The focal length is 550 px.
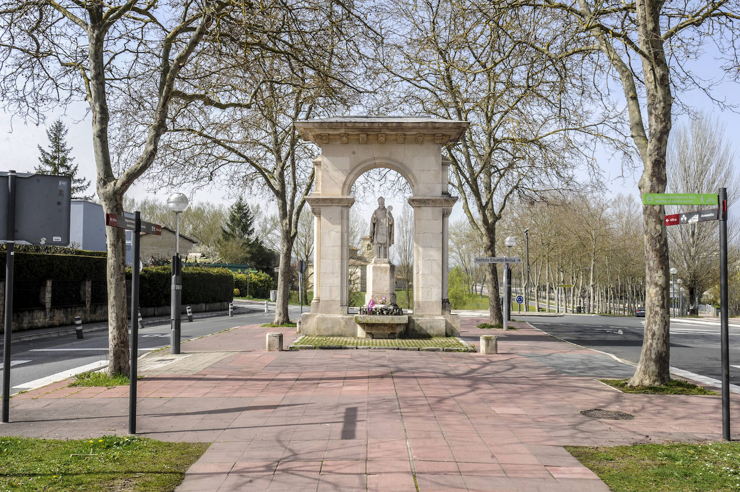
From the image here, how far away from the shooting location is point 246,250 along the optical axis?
5903 cm

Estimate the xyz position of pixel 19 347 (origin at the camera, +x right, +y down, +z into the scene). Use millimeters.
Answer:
(-10598, 3071, 16688)

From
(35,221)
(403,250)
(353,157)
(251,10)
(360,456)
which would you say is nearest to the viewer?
(360,456)

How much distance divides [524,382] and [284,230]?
14416 millimetres

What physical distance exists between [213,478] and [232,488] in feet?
1.11

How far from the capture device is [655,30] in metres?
9.65

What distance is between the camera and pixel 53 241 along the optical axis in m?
6.32

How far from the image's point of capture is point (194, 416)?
7199 mm

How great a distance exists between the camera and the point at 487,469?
5133mm

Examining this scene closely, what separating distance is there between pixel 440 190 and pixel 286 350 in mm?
7363

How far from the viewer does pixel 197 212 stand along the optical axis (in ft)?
207

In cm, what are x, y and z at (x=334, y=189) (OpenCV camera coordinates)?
(-116, -185, 1812)

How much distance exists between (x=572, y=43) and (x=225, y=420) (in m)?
9.39

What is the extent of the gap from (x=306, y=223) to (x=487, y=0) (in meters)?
41.2

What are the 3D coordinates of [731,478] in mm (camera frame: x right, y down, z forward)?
(3193, 2052, 4871)

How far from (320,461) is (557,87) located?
968 cm

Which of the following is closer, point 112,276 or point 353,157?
point 112,276

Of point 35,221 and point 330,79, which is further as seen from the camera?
point 330,79

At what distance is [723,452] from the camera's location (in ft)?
18.4

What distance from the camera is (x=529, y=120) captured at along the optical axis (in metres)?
18.1

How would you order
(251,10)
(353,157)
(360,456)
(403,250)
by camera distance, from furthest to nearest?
1. (403,250)
2. (353,157)
3. (251,10)
4. (360,456)

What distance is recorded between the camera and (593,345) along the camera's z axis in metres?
18.3
